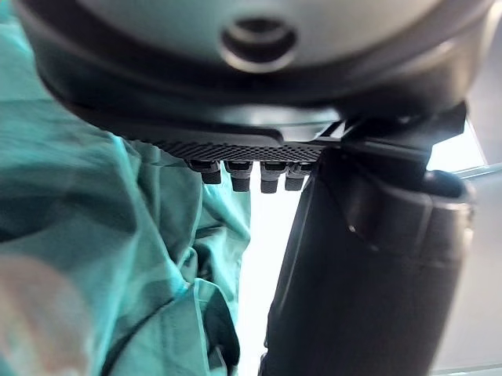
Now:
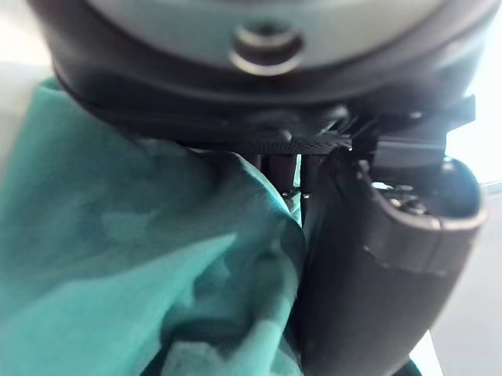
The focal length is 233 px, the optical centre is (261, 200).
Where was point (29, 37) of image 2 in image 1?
out of view
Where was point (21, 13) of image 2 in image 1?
out of view
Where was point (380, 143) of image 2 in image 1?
moved
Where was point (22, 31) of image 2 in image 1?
out of view
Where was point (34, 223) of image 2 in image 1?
out of view
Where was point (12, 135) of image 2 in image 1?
out of view
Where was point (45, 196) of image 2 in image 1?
out of view
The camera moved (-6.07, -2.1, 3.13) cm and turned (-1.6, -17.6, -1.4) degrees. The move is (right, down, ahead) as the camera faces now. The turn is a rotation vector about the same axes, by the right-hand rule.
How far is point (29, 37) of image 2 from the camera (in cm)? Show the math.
Same point in image 1: out of view, so can't triangulate
Depth by eye ≈ 9.1 cm
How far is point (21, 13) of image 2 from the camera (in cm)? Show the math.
Same point in image 1: out of view, so can't triangulate
Depth by eye ≈ 9.2 cm
